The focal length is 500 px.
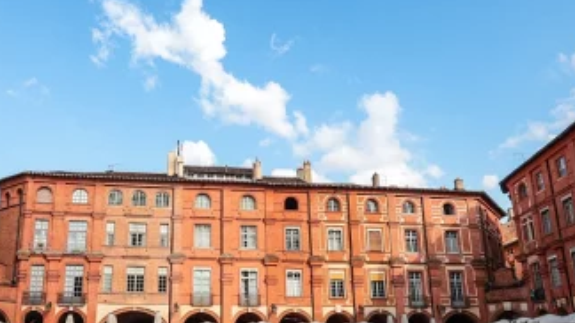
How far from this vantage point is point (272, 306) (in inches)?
1300

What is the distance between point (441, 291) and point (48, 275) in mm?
26515

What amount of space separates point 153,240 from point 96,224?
12.9ft

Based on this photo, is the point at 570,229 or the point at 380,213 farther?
the point at 380,213

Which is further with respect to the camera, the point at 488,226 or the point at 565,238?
the point at 488,226

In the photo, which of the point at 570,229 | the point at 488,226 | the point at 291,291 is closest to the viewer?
the point at 570,229

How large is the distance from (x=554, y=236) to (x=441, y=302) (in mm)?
9040

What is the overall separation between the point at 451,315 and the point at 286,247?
1239 centimetres

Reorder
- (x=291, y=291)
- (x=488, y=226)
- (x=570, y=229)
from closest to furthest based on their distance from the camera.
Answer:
(x=570, y=229)
(x=291, y=291)
(x=488, y=226)

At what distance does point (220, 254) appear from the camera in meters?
33.5

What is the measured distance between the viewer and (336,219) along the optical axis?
36.1 m

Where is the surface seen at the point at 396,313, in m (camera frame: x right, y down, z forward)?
(7.37, 10.51, 34.53)

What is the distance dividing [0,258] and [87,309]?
734cm

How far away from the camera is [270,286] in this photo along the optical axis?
3346 cm

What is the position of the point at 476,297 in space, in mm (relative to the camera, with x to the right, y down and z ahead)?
(13027, 9576, 35655)

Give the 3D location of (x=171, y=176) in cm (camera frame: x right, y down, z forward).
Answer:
(-833, 112, 3480)

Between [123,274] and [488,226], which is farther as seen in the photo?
[488,226]

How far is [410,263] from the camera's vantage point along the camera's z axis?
35848mm

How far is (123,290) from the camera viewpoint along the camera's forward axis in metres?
31.4

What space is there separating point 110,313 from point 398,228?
2066cm

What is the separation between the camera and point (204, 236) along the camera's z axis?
34033 millimetres

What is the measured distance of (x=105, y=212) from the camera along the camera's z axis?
32920mm

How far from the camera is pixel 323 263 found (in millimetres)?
34658
